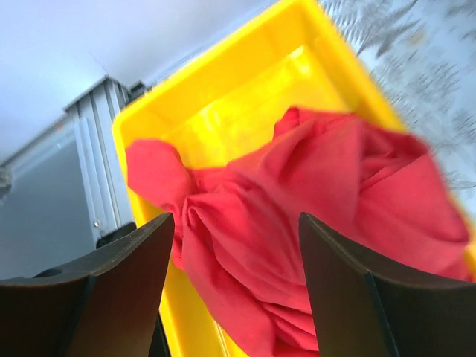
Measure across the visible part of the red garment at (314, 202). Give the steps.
Physical size ≈ 19.3 cm
Edge pixels: (184, 269), (424, 146)
Size in pixels = √((424 − 184)² + (269 − 146)²) = 270 px
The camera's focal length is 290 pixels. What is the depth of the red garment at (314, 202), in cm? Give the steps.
Depth = focal length × physical size ÷ size in pixels = 290 × 19.3 ÷ 270 = 20.7 cm
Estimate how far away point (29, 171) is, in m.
0.47
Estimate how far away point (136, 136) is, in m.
0.34
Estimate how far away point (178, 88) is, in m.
0.31
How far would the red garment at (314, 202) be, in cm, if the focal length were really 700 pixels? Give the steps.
Depth = focal length × physical size ÷ size in pixels = 700 × 19.3 ÷ 270 = 50.0 cm
